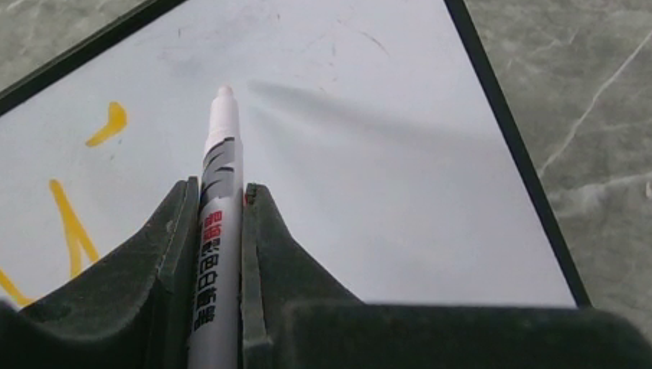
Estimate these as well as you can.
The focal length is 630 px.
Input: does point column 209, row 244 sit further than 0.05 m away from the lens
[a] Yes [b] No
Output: a
